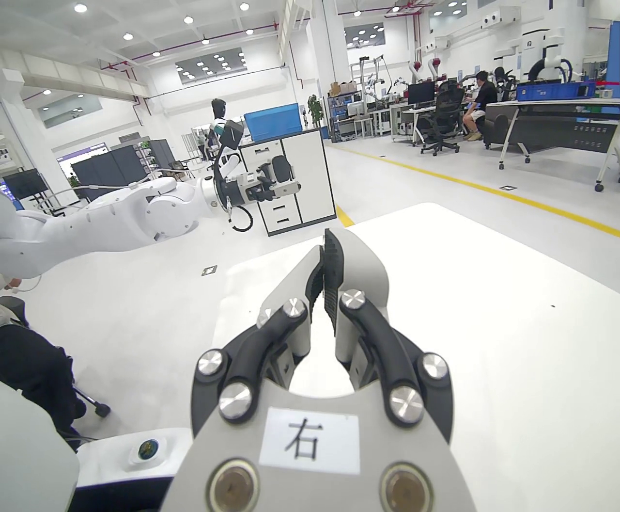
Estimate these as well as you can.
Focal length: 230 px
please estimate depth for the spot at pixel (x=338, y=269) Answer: 11 centimeters.
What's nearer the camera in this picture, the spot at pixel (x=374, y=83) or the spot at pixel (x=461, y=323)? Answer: The spot at pixel (x=461, y=323).
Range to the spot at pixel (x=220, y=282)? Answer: 202 centimeters.
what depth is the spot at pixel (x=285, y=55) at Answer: 641 centimeters.
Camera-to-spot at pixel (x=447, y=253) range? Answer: 46 centimeters.
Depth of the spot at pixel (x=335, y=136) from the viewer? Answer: 690 centimeters.
